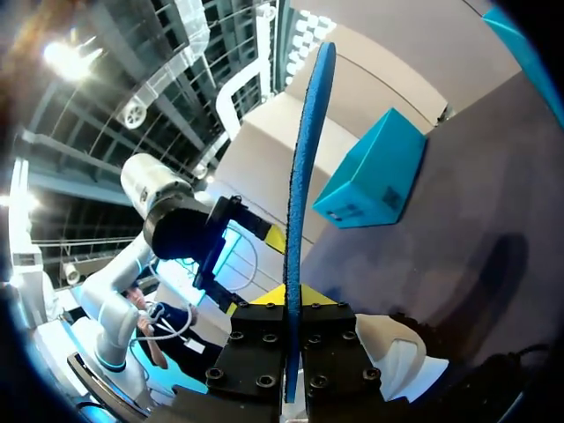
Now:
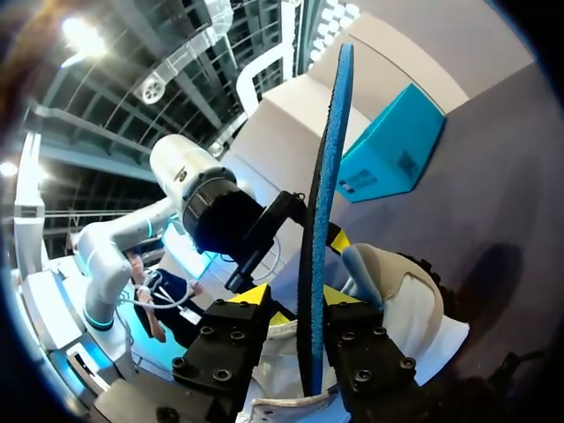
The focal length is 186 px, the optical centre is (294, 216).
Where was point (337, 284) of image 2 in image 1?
hidden
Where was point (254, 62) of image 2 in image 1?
[232, 79]
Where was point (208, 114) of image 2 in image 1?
[190, 135]
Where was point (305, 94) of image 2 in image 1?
[285, 114]
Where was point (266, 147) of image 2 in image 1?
[250, 170]
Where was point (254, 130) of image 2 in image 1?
[237, 153]
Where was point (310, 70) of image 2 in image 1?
[289, 86]
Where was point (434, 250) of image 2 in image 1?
[416, 287]
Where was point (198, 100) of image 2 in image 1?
[180, 122]
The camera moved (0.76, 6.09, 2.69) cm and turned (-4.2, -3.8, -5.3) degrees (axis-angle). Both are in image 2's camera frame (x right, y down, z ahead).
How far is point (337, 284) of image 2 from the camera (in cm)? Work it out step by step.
Match in image 1: hidden, so can't triangulate
Estimated depth ≈ 34.2 cm
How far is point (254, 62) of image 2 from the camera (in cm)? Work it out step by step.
Match in image 1: (232, 79)
Lens distortion: too large to triangulate
Estimated depth ≈ 361.1 cm
